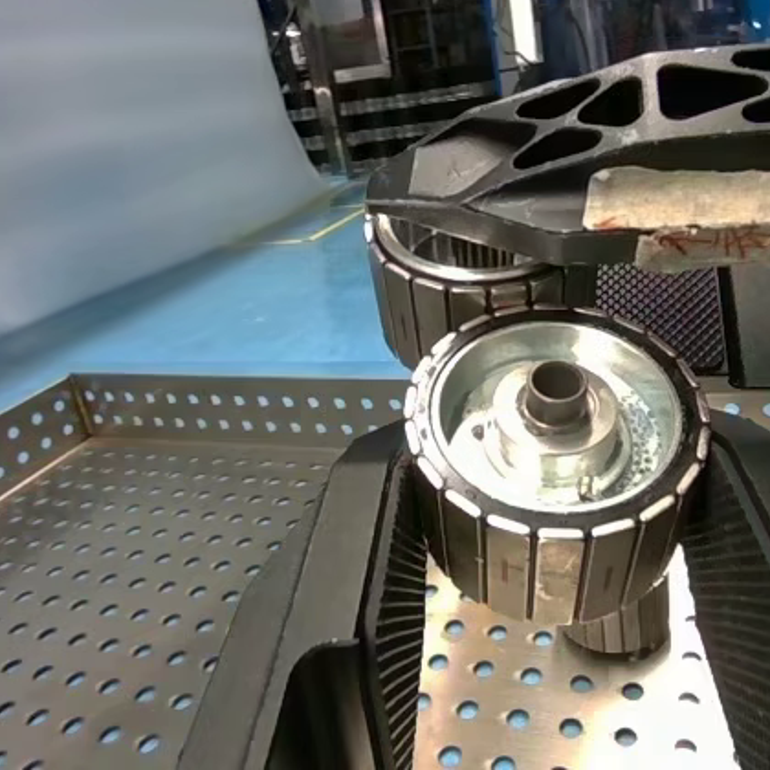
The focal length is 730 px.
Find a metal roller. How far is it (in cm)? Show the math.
Location: (560, 422)
Edge pixels: (492, 607), (596, 312)
Size in pixels = √((596 − 492)² + (607 − 312)²) = 313 px
Actual size ≈ 3.8 cm
Depth = focal length × actual size / size in pixels = 730 × 3.8 / 313 = 8.9 cm
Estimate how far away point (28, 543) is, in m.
0.332
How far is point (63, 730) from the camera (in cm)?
23.4
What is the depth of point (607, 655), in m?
0.228
